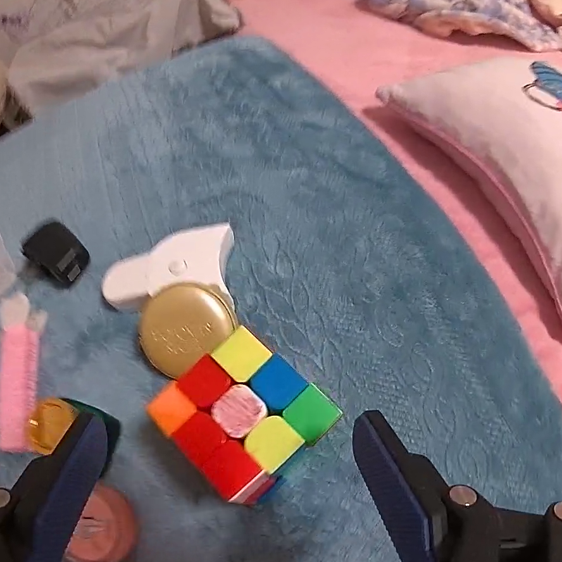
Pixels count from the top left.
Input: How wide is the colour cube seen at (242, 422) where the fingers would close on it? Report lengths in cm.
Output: 5.4 centimetres
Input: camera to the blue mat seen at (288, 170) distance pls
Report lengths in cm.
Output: 27.3 centimetres
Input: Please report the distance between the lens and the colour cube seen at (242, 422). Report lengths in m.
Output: 0.147 metres
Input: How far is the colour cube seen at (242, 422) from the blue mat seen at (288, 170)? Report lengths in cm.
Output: 19.8 centimetres
